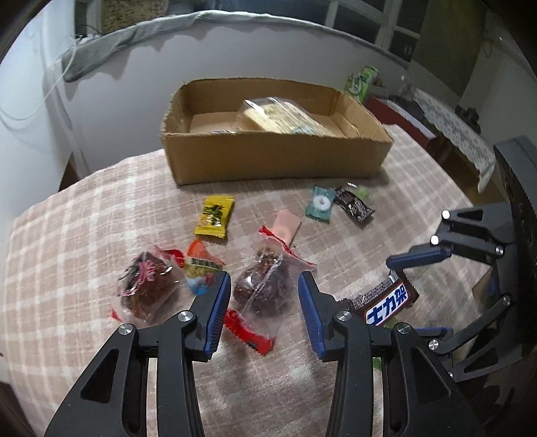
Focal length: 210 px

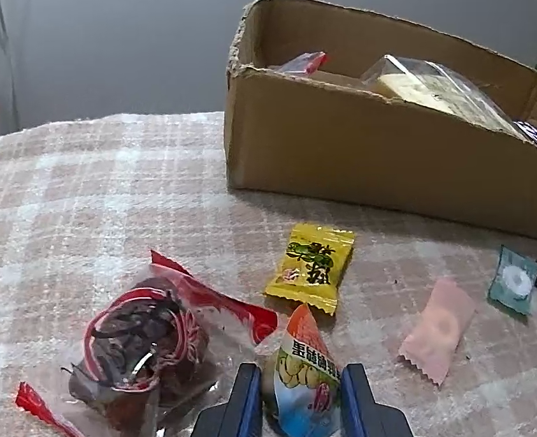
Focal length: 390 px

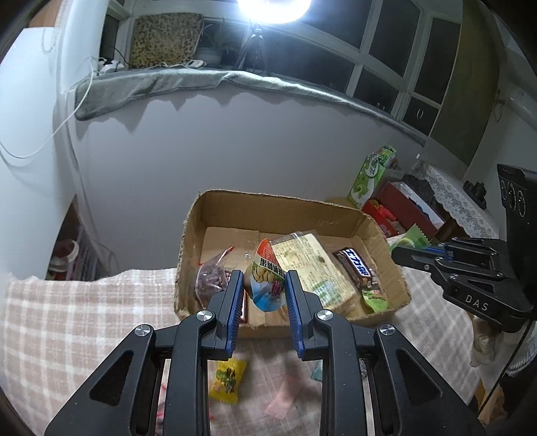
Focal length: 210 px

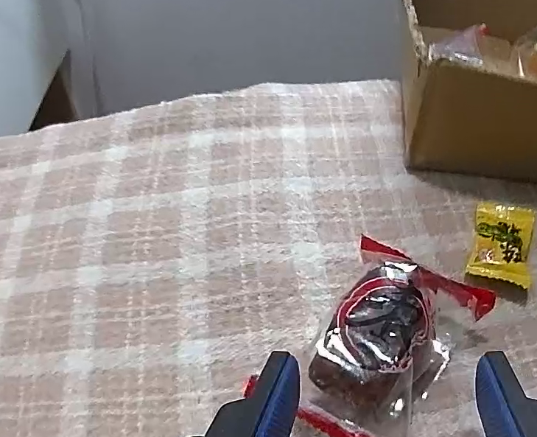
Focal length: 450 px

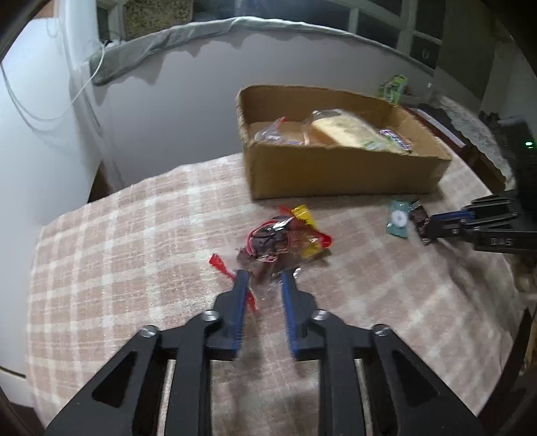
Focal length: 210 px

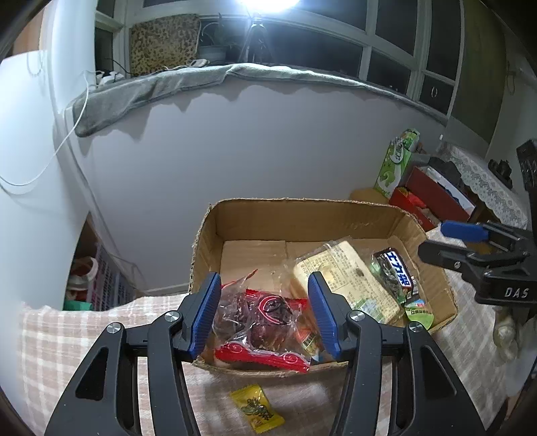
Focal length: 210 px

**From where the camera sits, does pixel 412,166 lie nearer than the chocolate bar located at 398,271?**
Nope

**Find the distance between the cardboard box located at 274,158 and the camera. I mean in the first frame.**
0.193 metres

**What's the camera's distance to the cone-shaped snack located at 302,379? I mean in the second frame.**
0.102 metres

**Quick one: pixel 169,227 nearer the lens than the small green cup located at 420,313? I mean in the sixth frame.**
Nope

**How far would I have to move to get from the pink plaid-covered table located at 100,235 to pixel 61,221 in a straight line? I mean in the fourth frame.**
0.027 metres

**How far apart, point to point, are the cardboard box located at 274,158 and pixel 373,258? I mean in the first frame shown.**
0.137 metres

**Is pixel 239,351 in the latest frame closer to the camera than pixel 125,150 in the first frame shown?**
Yep

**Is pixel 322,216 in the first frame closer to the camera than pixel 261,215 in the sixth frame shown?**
Yep

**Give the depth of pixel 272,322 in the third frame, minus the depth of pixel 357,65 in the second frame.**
-0.096 metres

